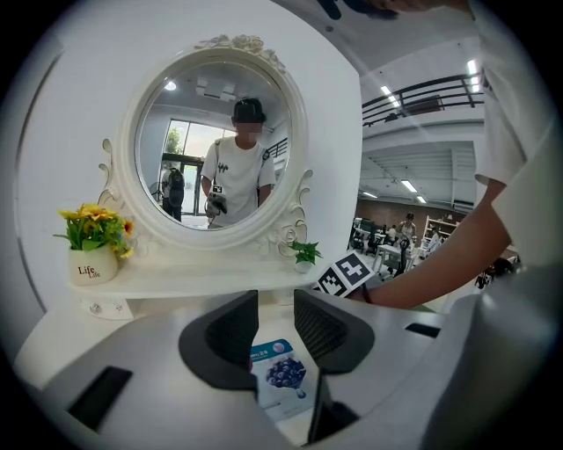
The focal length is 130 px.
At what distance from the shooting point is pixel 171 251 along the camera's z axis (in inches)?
11.40

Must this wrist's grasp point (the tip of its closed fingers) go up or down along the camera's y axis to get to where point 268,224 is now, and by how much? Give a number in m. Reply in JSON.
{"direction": "up", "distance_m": 0.055}

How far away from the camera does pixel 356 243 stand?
4379mm

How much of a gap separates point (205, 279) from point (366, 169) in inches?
173.39

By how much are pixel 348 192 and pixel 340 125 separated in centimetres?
31.8

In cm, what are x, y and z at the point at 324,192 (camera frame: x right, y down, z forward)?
(18.0, -13.2, 50.0)

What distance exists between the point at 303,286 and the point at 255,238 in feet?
0.647

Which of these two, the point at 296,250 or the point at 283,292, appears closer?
the point at 283,292

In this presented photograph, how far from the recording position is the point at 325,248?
574 millimetres

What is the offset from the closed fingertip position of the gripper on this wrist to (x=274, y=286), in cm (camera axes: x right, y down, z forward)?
(-1.8, 9.6, 19.7)

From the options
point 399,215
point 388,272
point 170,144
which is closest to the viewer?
point 170,144

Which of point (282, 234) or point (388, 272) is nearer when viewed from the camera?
point (282, 234)

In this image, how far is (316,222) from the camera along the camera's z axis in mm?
507

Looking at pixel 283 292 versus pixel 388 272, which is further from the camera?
pixel 388 272

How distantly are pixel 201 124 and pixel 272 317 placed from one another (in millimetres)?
565

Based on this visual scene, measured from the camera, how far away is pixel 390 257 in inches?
96.97

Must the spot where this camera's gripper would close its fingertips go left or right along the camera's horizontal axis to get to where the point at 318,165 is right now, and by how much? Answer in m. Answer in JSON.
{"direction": "right", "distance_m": 0.138}

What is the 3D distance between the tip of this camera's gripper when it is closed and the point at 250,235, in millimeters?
278

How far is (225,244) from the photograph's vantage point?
344mm

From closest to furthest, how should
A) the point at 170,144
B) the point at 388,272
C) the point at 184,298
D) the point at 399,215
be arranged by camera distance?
the point at 184,298, the point at 170,144, the point at 388,272, the point at 399,215

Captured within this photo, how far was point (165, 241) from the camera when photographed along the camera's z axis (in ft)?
0.886

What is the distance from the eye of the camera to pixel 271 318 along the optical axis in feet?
0.983

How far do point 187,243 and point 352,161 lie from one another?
0.745 metres

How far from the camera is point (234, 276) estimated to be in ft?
1.050

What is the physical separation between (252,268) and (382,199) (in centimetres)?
600.6

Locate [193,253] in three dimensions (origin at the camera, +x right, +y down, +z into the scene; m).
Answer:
(-0.229, 0.077, 0.319)

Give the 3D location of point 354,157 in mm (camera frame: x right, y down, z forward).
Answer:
(377, -339, 569)
